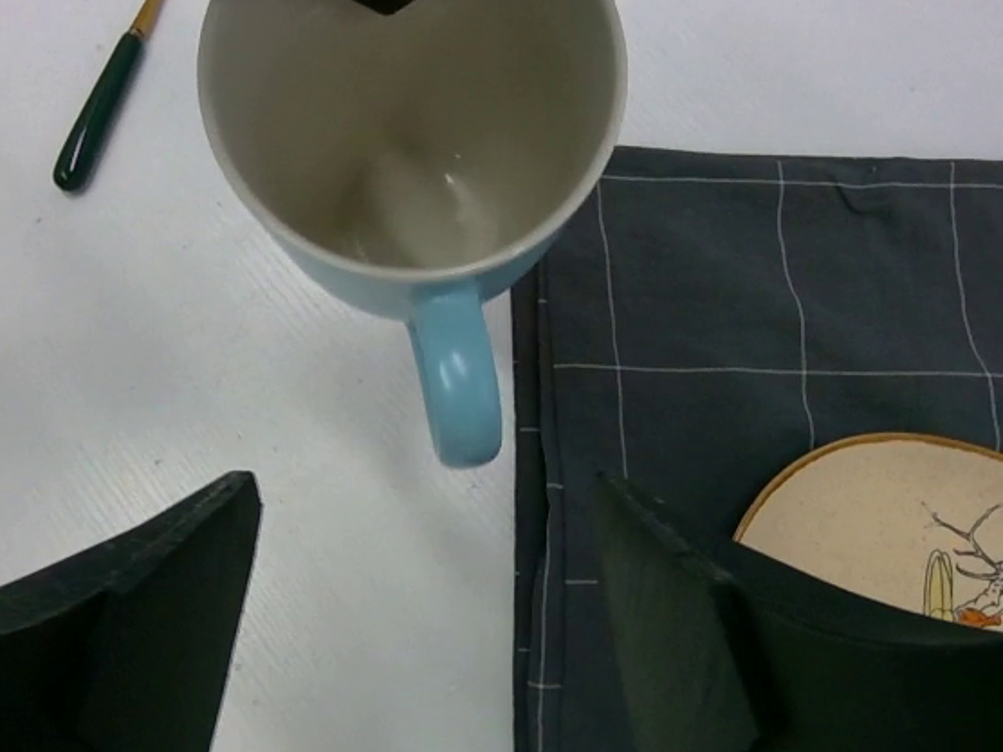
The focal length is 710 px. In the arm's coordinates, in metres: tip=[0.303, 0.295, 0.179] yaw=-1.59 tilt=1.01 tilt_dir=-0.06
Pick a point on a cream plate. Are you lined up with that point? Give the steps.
Cream plate: at (877, 514)
Where the gripper would land, going straight down: (406, 493)
Error right in the image: about 0.211 m
Error up in the image: about -0.012 m
Image right, in the arm's axes = (cos(yaw), sin(yaw)) = (cos(-1.59), sin(-1.59)) = (-0.019, -1.000)
Image up, in the arm's axes = (-sin(yaw), cos(yaw)) = (1.000, -0.019)
Move = error right * image right + error up * image up = 0.211 * (-0.019, -1.000) + (-0.012) * (1.000, -0.019) = (-0.016, -0.211) m
New position = tip + move = (0.303, 0.295) + (-0.016, -0.211) = (0.287, 0.084) m
Length of the move = sqrt((-0.016)^2 + (-0.211)^2) = 0.212 m
Lined up (within 0.02 m)? 0.212 >= 0.02, so no
